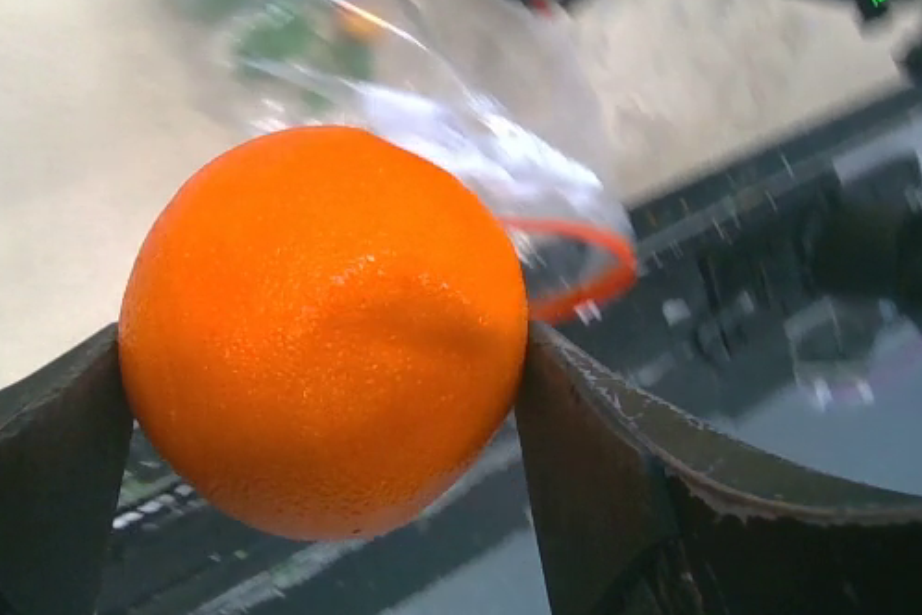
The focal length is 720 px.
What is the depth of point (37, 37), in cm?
29.9
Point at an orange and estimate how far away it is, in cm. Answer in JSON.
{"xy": [324, 312], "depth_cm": 11.1}
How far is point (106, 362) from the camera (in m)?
0.12
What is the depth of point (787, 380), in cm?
47.1
